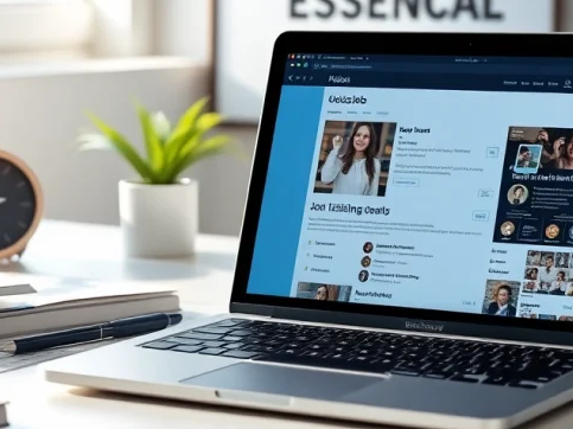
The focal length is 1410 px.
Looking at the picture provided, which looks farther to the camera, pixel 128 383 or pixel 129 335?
pixel 129 335

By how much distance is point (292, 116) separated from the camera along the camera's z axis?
1.35 m

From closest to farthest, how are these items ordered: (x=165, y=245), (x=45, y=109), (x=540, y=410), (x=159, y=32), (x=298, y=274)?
(x=540, y=410), (x=298, y=274), (x=165, y=245), (x=45, y=109), (x=159, y=32)

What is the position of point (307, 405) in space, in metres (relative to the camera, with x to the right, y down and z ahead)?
(0.02, 0.14, 1.02)

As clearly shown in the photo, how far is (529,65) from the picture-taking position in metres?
1.26

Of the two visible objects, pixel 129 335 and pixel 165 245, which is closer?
pixel 129 335

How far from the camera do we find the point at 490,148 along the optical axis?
49.3 inches

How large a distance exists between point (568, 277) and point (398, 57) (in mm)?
278

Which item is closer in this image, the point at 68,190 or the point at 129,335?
the point at 129,335

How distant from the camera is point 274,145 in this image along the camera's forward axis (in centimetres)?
135

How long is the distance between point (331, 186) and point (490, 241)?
0.17 m

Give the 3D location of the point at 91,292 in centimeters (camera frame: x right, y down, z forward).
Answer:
(-19, 8, 140)

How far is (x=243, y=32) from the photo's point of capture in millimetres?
3737

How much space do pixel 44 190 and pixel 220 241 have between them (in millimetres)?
1157

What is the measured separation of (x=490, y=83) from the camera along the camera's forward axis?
1.27m

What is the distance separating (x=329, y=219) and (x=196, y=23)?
252 centimetres

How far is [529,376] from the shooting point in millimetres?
1066

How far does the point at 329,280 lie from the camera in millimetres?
1282

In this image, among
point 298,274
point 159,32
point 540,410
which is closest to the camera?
point 540,410

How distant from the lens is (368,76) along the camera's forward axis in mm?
1326

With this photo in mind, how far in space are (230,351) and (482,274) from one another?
229 millimetres

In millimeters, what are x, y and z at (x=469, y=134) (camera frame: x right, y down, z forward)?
(165, -72, 1265)

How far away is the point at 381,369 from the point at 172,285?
0.58m
